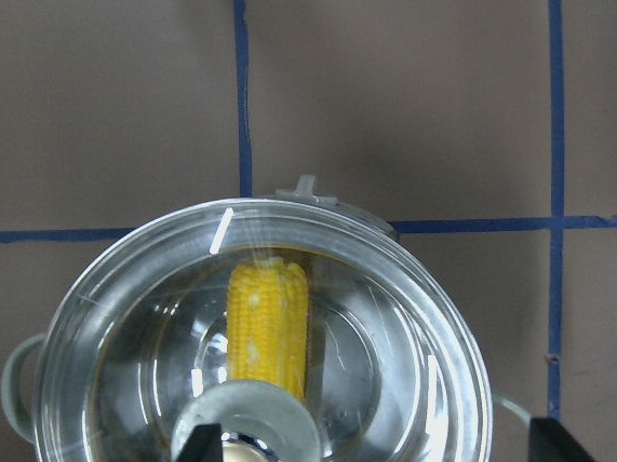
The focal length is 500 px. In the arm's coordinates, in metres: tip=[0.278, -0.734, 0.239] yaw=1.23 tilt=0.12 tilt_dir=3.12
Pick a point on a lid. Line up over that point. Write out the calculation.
Lid: at (387, 375)
Where the gripper would land: (365, 333)
Offset right in the picture ≈ 0.015 m
Offset up in the picture ≈ -0.031 m
Picture right, in the arm's axes = (cos(yaw), sin(yaw)) = (cos(1.23), sin(1.23)) = (0.334, 0.942)
Picture up, in the arm's axes = (-sin(yaw), cos(yaw)) = (-0.942, 0.334)
Move = offset right * picture right + offset up * picture up = 0.015 * (0.334, 0.942) + (-0.031) * (-0.942, 0.334) = (0.034, 0.004) m
Goal = tip + move = (0.278, -0.734) + (0.034, 0.004) = (0.312, -0.730) m
Length of the move = sqrt(0.034^2 + 0.004^2) = 0.034 m
Lined up before the move (within 0.02 m)? 0.034 >= 0.02, so no
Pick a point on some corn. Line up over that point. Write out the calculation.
Corn: at (266, 290)
Where the gripper would land: (365, 333)
Offset right in the picture ≈ -0.060 m
Offset up in the picture ≈ 0.037 m
Picture right, in the arm's axes = (cos(yaw), sin(yaw)) = (cos(1.23), sin(1.23)) = (0.334, 0.942)
Picture up, in the arm's axes = (-sin(yaw), cos(yaw)) = (-0.942, 0.334)
Move = offset right * picture right + offset up * picture up = -0.060 * (0.334, 0.942) + 0.037 * (-0.942, 0.334) = (-0.055, -0.044) m
Goal = tip + move = (0.278, -0.734) + (-0.055, -0.044) = (0.223, -0.778) m
Length of the move = sqrt((-0.055)^2 + (-0.044)^2) = 0.070 m
Lined up before the move (within 0.02 m)? 0.070 >= 0.02, so no
